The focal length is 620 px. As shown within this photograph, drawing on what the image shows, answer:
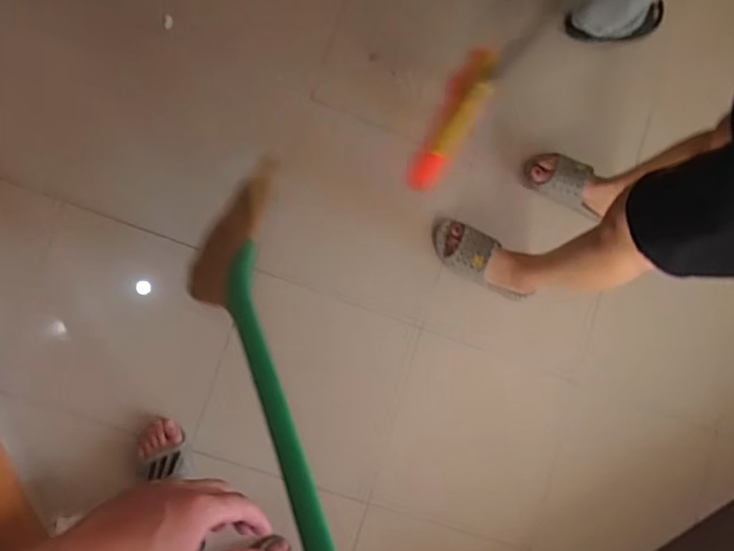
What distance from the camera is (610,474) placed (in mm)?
1439

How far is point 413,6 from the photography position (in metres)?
1.460

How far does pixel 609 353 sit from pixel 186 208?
1.007 m

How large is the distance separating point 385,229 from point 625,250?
0.515 m

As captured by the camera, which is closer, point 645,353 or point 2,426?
point 2,426

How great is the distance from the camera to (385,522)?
128.1 cm

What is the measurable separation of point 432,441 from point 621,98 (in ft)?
3.083

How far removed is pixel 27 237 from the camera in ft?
3.976

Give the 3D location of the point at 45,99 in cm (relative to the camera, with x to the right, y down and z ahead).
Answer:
(-63.9, -35.0, 121.4)

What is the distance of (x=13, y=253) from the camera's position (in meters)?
1.195

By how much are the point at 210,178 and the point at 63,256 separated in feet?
1.103

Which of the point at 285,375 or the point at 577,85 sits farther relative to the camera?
the point at 577,85

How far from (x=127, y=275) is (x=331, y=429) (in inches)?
21.10

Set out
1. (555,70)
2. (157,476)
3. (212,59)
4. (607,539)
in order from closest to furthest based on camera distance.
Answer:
(157,476) < (212,59) < (607,539) < (555,70)

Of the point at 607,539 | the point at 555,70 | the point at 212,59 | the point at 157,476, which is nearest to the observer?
the point at 157,476

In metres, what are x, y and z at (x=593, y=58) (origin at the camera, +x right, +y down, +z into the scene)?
(0.537, -0.513, 1.553)

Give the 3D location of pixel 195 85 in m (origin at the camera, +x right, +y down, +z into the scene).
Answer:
(-0.350, -0.385, 1.262)

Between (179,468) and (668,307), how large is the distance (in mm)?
1140

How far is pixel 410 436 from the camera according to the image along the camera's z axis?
1325 millimetres

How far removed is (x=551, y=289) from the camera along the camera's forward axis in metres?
1.423

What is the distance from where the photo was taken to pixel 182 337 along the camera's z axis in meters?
1.259

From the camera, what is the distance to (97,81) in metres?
1.224
